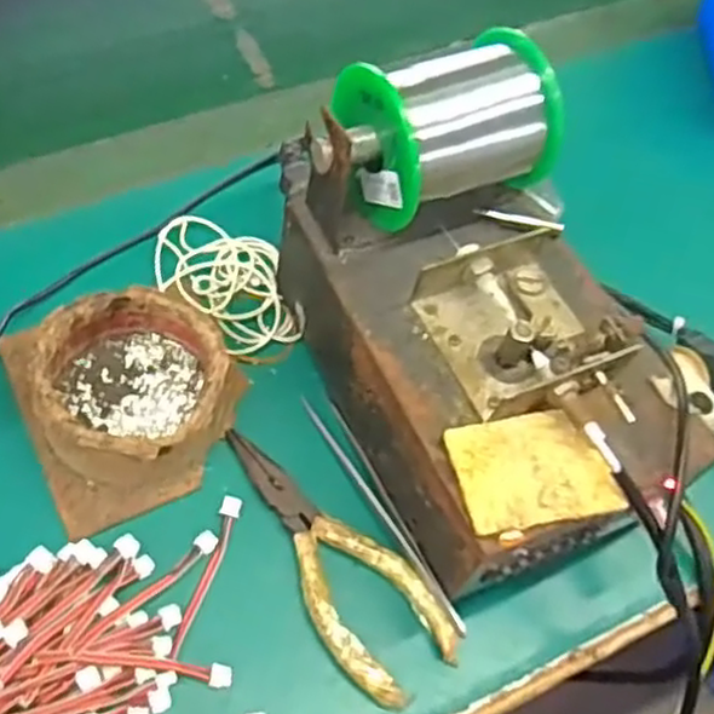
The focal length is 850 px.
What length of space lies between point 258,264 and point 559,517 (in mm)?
204

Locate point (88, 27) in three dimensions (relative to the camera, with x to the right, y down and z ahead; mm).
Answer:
(-174, -215, 525)

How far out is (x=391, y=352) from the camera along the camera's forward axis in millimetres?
351

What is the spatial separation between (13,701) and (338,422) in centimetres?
17.9

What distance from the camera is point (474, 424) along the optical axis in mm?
338

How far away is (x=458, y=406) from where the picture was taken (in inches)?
13.50

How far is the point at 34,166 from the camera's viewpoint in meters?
0.465

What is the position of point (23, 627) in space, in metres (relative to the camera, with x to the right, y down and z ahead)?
(-0.129, 0.104, 0.321)

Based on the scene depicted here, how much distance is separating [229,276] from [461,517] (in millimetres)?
184

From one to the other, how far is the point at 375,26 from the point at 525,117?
0.258 metres

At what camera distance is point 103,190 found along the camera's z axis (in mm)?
460

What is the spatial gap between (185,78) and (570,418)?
32.8cm

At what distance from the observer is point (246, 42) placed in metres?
0.541

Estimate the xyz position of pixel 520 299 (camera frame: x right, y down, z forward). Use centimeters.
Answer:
(6.8, -2.5, 36.9)

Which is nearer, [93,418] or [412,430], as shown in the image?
[412,430]

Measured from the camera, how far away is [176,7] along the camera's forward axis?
0.546 meters

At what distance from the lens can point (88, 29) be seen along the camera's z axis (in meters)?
0.524

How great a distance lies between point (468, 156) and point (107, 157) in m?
0.228

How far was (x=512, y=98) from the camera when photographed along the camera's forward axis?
0.356 meters
